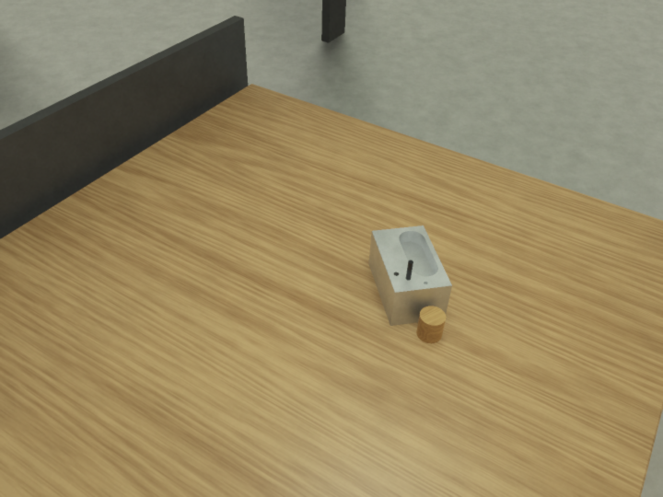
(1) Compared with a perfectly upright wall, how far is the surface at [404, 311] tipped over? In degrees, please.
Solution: 0°
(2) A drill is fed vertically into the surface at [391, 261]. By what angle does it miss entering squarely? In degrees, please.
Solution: 0°
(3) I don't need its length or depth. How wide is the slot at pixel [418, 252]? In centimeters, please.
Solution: 3.2 cm
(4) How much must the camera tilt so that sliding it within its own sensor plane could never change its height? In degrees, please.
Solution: 49°
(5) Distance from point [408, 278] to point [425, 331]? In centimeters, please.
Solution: 6.3 cm
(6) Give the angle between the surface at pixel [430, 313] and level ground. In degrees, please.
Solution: 0°
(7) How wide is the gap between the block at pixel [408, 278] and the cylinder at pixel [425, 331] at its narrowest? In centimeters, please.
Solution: 0.4 cm
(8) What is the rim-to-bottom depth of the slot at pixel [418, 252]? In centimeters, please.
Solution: 1.8 cm
